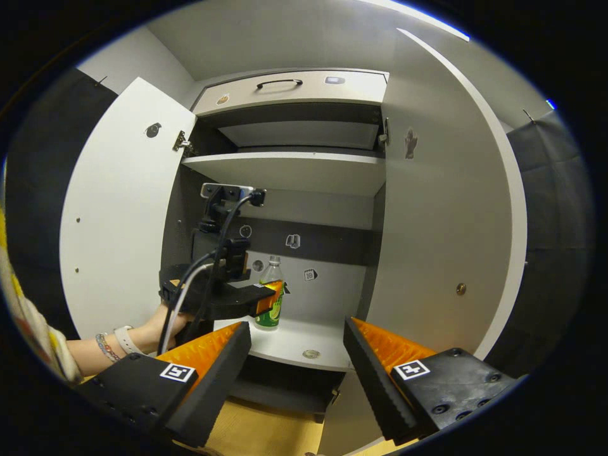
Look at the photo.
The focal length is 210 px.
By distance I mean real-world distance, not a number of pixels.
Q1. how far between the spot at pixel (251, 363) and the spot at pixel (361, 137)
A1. 34.2 inches

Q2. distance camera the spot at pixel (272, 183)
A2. 21.2 inches

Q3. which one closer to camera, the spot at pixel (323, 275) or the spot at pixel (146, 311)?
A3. the spot at pixel (146, 311)

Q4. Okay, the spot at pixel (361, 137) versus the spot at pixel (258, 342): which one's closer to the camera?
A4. the spot at pixel (258, 342)

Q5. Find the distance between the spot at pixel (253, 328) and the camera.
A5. 17.1 inches

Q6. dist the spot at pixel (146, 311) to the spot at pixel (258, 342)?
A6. 10.6 inches

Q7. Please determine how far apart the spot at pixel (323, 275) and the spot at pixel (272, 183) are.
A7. 12.6 inches

